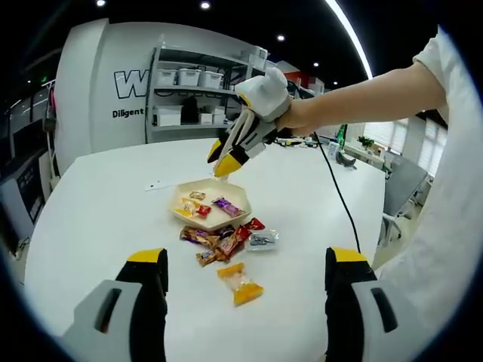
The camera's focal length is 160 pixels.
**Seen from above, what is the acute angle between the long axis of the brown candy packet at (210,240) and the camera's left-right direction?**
14°

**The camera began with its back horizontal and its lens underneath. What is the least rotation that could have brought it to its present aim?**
64°

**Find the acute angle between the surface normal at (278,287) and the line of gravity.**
0°

